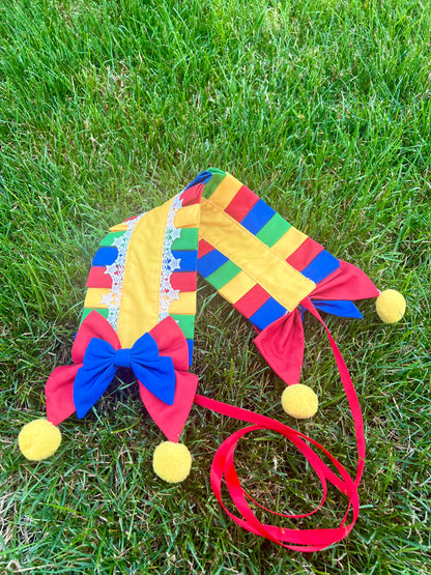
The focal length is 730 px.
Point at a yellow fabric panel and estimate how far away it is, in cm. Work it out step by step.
Location: (142, 277)
Endpoints: (130, 346), (156, 207)
Size in pixels = √((156 - 130)² + (346 - 207)²) = 141 px
Real size ≈ 12.7 cm
Distance from the camera = focal length · real size / size in pixels = 730 · 12.7 / 141 = 65.8 cm
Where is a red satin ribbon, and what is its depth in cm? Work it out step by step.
Location: (309, 454)
Endpoints: (286, 547), (307, 298)
Size in pixels = √((307 - 286)² + (547 - 298)²) = 250 px
Real size ≈ 20.2 cm
Distance from the camera = focal length · real size / size in pixels = 730 · 20.2 / 250 = 59.0 cm
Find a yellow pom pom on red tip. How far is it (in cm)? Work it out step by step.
Location: (38, 439)
Endpoints: (20, 450), (58, 429)
Size in pixels = √((58 - 20)² + (450 - 429)²) = 43 px
Real size ≈ 3.5 cm
Distance from the camera = focal length · real size / size in pixels = 730 · 3.5 / 43 = 59.4 cm
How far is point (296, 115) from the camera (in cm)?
81.4
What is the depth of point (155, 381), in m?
0.598
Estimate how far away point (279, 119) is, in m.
0.798
